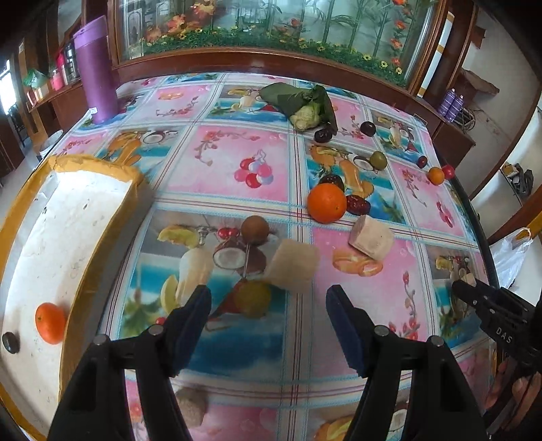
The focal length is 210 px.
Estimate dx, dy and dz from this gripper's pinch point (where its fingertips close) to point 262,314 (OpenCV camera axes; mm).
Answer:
(-3, 21, 7)

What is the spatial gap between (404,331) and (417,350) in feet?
0.348

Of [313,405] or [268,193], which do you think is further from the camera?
[268,193]

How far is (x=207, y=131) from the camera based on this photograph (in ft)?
0.808

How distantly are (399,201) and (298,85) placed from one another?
0.953 ft

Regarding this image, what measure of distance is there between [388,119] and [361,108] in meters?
0.063

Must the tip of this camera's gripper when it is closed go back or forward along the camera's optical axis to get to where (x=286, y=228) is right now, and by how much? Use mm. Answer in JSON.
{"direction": "forward", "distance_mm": 50}

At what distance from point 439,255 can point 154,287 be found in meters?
0.300

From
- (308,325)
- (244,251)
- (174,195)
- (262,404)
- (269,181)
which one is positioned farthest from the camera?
(269,181)

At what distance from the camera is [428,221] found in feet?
0.708

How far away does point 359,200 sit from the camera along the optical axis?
19.0 centimetres

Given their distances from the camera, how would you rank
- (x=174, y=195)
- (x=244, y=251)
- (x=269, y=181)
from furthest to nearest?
1. (x=269, y=181)
2. (x=174, y=195)
3. (x=244, y=251)

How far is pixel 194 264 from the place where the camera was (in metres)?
0.153

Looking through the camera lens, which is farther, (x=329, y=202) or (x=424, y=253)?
(x=424, y=253)

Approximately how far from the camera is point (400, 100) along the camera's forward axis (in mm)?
865

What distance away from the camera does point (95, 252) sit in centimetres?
10.3

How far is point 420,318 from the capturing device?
0.148m

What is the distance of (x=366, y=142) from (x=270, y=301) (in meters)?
0.294

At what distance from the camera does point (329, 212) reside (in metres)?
0.168

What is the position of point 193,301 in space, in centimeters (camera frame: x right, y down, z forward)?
(-3.6, 3.3, 9.3)

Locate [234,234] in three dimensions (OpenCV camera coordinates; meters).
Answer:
(-0.027, 0.000, 0.171)

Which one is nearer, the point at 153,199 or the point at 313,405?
the point at 313,405

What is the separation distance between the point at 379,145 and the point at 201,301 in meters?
0.351

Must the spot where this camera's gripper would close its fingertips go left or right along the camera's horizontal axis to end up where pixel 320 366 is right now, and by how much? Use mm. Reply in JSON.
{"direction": "right", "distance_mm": 38}

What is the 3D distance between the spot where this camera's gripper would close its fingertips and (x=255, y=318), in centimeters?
2.7

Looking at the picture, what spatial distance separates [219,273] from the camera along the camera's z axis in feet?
0.499

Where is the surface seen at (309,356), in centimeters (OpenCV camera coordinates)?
(3.0, 8.7, 12.7)
